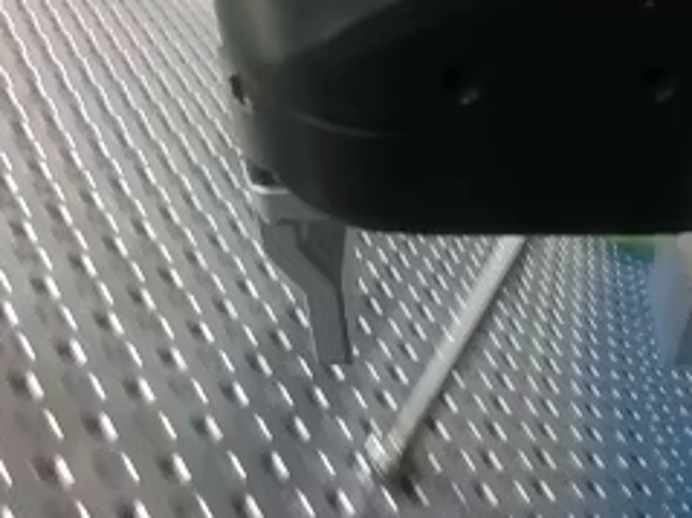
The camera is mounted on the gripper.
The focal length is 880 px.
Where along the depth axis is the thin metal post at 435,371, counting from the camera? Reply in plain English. The z-distance from the camera to the thin metal post at 435,371 is 9.8 inches.
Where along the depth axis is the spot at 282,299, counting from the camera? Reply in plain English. The z-distance from the camera to the spot at 282,299 is 12.5 inches.
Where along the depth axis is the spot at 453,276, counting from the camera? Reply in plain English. The z-distance from the camera to the spot at 453,276 is 16.3 inches.
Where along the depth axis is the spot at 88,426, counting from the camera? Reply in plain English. The z-distance from the camera to the spot at 88,426 is 8.6 inches.
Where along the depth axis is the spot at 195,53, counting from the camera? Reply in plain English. The z-distance from the camera to the spot at 195,53 is 20.8 inches.
